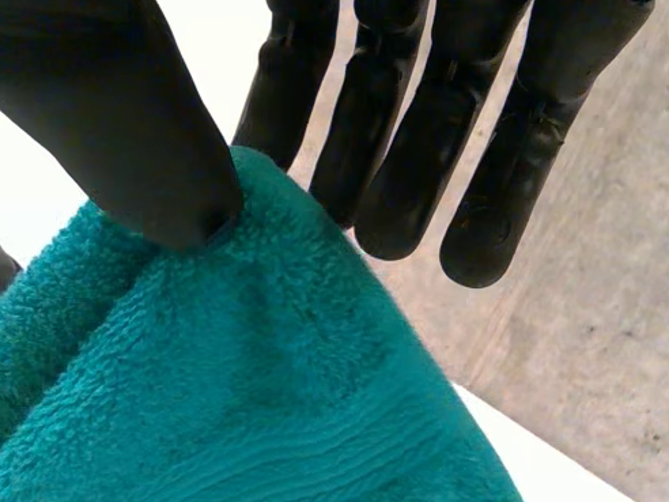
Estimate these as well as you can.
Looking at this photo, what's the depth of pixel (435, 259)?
~0.766 metres
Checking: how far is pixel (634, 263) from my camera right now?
~0.626 metres
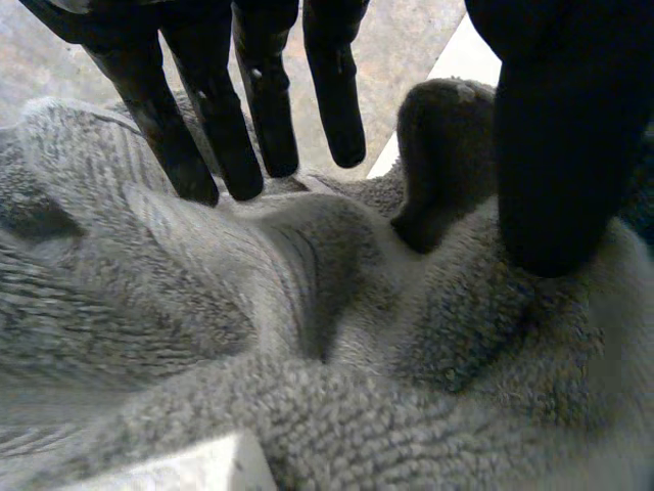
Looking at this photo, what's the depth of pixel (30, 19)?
~0.411 metres
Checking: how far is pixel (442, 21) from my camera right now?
~0.471 metres
